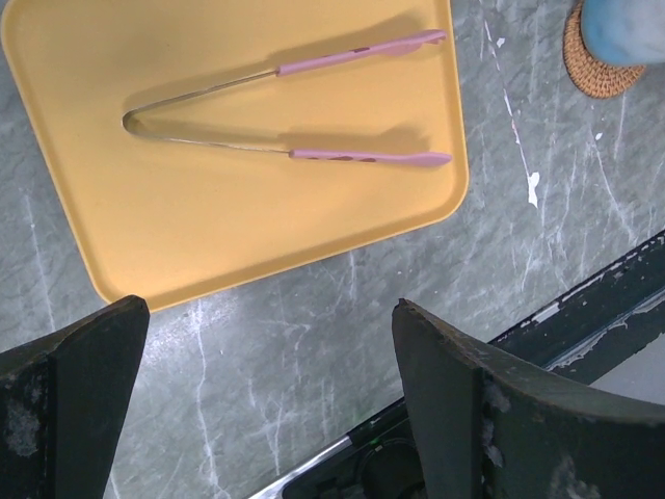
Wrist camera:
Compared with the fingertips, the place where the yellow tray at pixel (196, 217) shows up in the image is higher.
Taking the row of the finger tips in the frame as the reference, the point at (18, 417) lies below it.
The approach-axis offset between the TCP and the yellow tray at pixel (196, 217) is 14.9 cm.
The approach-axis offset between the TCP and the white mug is 25.9 cm.
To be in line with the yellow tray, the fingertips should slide 6.1 cm left.
